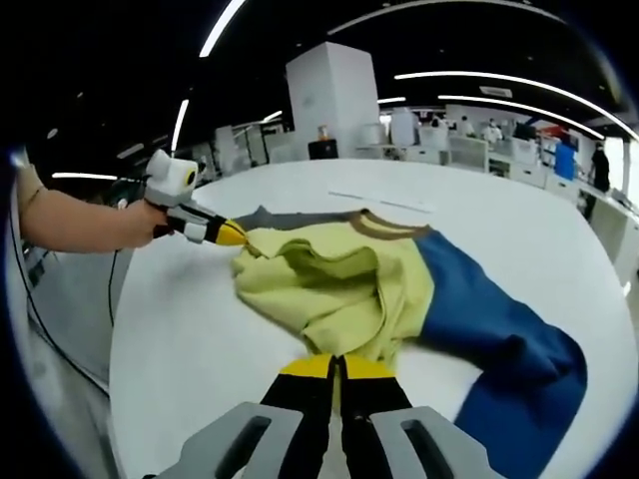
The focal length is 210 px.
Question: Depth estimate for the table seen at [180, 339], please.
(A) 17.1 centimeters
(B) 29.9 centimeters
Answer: (A)

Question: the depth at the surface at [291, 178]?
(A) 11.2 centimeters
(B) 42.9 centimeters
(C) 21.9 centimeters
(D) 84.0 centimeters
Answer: (D)

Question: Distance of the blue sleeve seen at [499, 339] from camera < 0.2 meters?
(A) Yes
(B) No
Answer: (A)

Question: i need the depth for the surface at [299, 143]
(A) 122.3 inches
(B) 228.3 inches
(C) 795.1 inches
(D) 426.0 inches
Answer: (A)

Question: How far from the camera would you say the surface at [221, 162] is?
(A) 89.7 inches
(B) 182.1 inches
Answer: (B)

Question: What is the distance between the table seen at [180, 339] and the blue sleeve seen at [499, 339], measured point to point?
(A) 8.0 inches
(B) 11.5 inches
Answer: (B)

